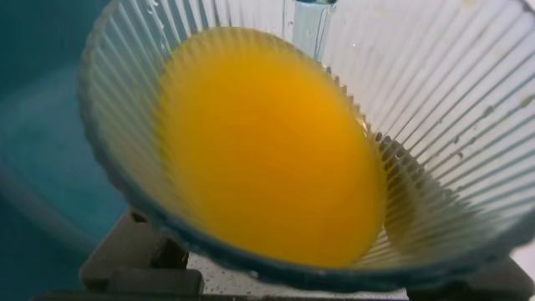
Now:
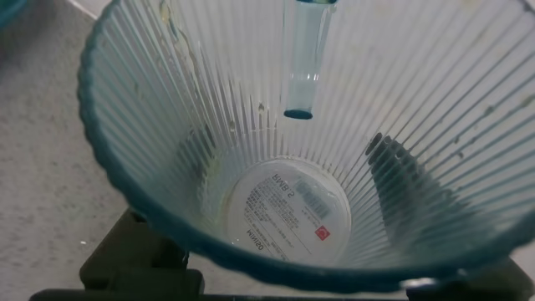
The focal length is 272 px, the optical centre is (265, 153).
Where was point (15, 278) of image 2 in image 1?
out of view
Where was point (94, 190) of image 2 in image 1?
out of view
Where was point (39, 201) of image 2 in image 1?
out of view
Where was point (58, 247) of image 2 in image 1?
out of view
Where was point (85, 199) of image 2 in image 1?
out of view
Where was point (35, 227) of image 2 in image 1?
out of view
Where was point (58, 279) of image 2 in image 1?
out of view
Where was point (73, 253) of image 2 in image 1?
out of view
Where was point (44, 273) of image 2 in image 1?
out of view
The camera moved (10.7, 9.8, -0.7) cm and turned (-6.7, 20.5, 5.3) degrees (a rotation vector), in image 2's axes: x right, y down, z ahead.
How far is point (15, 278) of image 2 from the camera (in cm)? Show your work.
Match in image 1: out of view, so can't triangulate
Estimated depth: about 21.5 cm
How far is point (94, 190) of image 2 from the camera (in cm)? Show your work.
Match in image 1: out of view, so can't triangulate
Estimated depth: about 27.0 cm
